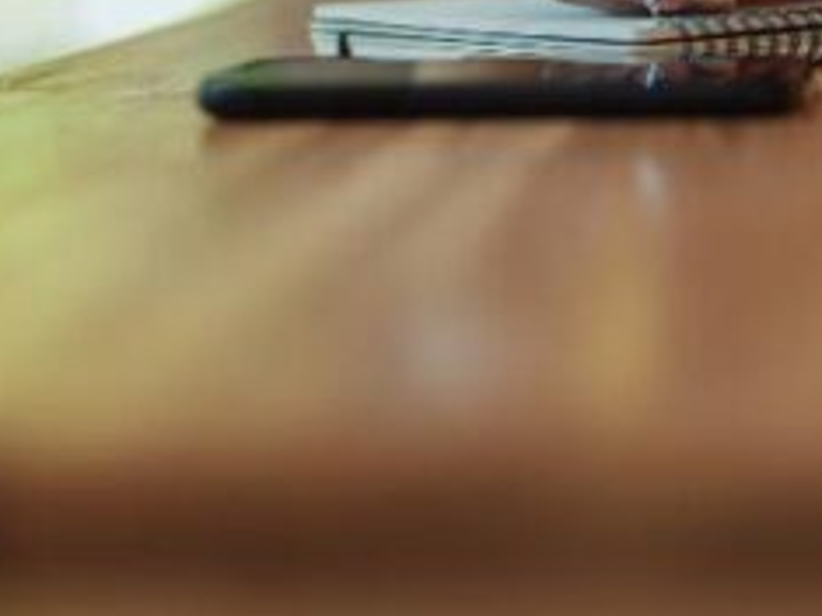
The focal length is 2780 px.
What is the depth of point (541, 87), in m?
0.751
